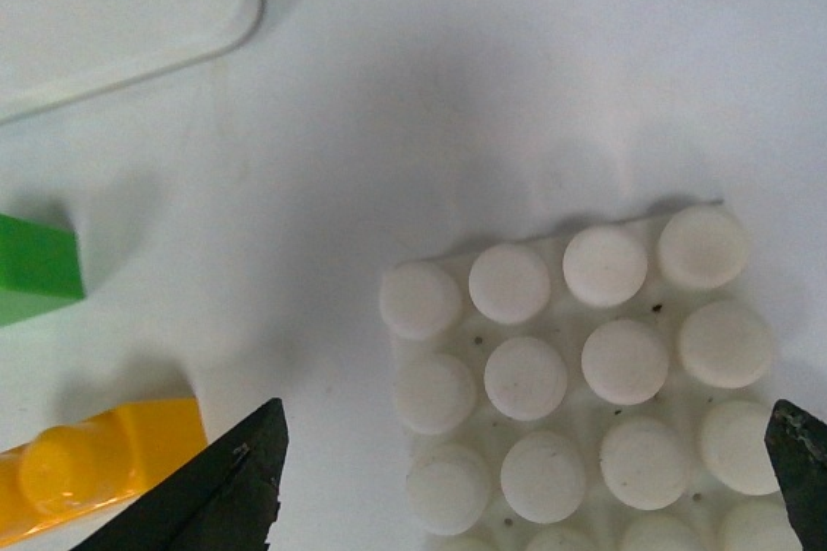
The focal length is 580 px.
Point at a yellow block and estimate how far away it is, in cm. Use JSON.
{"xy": [82, 466], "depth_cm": 17.9}
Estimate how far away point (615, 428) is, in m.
0.176
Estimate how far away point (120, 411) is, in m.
0.197
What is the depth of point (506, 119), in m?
0.217
